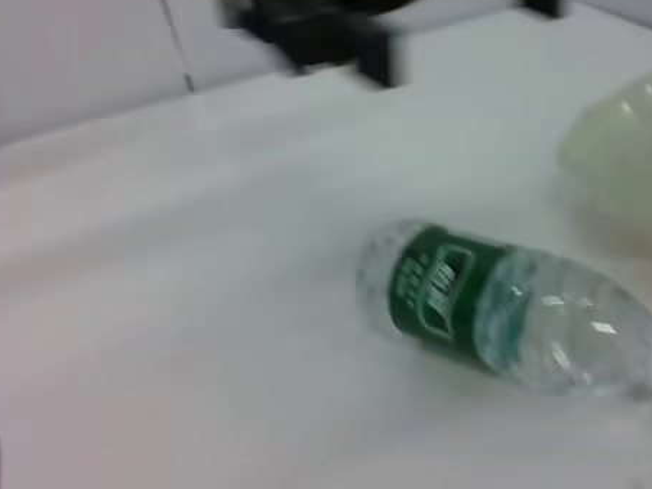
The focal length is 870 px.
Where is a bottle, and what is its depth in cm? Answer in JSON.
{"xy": [539, 319], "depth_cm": 39.0}
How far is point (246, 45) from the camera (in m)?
0.859
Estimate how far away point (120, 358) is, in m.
0.484
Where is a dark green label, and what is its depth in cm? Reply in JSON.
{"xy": [443, 271], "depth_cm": 41.5}
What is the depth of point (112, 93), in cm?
82.9
